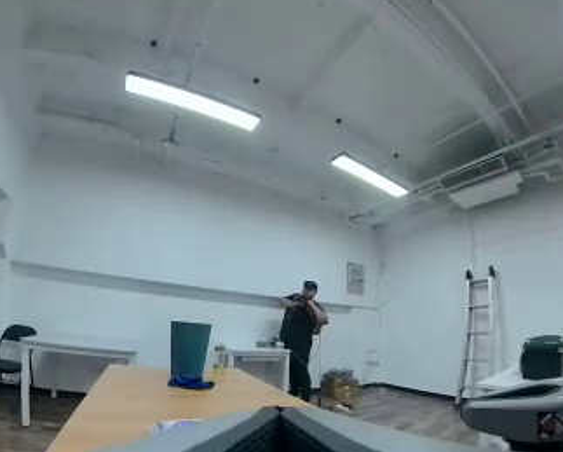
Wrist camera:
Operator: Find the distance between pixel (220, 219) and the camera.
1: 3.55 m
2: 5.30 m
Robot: 1
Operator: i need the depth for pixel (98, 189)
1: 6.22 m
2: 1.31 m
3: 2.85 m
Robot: 3
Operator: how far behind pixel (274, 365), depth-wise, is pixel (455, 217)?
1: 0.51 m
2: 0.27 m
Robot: 1
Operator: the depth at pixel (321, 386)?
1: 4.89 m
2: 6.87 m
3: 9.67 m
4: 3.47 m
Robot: 4
